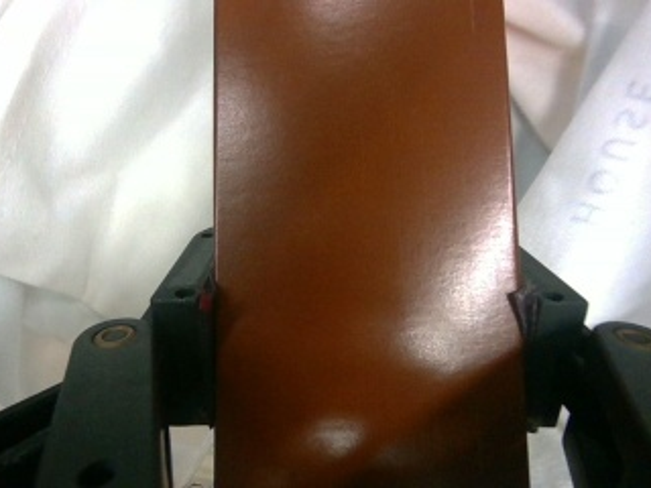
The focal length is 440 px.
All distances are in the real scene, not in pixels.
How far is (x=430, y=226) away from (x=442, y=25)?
1.57 inches

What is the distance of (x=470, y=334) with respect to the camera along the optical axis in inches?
3.14

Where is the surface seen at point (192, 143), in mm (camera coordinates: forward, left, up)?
(209, 64, 48)

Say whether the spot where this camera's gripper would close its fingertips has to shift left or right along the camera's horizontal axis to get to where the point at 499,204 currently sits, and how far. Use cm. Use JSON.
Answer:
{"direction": "right", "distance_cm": 2.7}

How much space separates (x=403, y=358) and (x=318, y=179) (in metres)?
0.036

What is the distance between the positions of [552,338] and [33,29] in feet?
0.626

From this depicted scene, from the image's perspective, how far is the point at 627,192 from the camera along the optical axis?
0.155m

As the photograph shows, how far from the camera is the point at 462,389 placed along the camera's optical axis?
79mm

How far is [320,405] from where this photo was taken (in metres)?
0.079

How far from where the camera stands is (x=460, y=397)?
0.078 metres

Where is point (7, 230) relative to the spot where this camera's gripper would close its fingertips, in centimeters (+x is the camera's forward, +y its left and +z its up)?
(4.6, 12.4, 1.3)

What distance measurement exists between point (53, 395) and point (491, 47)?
99 mm

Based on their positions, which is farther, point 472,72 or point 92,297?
point 92,297

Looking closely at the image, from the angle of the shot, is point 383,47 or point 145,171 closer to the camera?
point 383,47

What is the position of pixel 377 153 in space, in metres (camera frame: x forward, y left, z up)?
(0.084, -0.010, 0.017)

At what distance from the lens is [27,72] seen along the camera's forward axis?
0.156 metres

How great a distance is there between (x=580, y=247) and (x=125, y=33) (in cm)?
19.5

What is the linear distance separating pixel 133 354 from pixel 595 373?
0.231ft

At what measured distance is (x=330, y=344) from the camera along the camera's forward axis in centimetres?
8.0

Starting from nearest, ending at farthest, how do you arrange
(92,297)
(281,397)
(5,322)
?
(281,397) → (5,322) → (92,297)

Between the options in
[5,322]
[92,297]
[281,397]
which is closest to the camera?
[281,397]

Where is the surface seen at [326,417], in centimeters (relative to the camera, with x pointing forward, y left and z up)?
(7.8, 0.0, -3.1)

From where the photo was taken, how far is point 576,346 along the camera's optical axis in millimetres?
77

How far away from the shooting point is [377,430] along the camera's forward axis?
7.8 centimetres

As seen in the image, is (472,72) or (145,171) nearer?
(472,72)

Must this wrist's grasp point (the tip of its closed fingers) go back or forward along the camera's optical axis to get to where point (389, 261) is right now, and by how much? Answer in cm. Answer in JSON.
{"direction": "back", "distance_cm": 3.2}

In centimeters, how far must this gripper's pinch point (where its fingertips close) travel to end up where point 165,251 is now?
12.6
